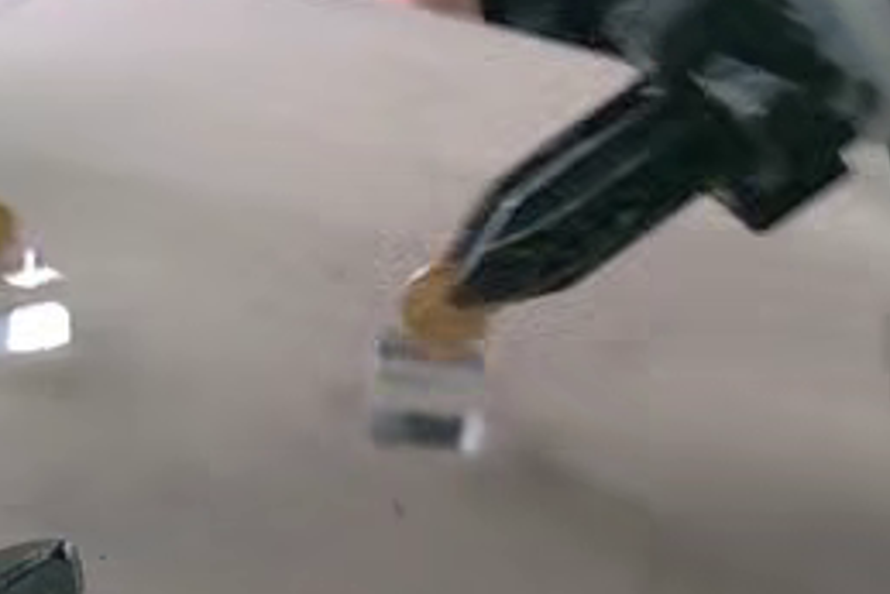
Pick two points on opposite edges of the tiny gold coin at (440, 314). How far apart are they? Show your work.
Actual size ≈ 2.2 cm
Opposite edges: (414, 282), (469, 348)
Size in the image = √((469 - 414)² + (348 - 282)²) = 86 px
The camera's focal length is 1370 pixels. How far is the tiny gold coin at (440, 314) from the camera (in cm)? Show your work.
Depth = focal length · actual size / size in the image = 1370 · 2.2 / 86 = 35.0 cm
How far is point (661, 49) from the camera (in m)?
0.300
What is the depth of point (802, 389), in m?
0.405
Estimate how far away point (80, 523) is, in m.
0.291
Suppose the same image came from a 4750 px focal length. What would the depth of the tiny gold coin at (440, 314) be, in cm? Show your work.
Depth = focal length · actual size / size in the image = 4750 · 2.2 / 86 = 121.5 cm
